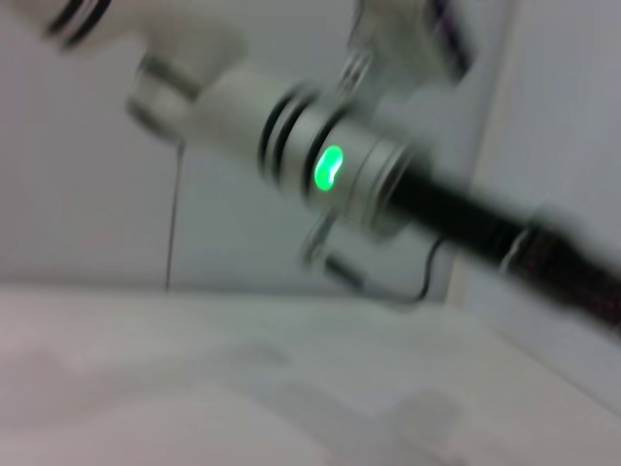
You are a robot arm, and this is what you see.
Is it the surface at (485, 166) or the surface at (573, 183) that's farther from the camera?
surface at (485, 166)
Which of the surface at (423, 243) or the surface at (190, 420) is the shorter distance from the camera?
surface at (190, 420)
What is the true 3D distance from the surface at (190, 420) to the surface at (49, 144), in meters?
0.317
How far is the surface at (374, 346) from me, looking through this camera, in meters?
0.654
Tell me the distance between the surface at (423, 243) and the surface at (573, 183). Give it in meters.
0.205
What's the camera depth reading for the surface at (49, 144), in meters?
0.591
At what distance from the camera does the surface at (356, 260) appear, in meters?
0.748
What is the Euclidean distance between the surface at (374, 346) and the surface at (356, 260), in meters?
0.131
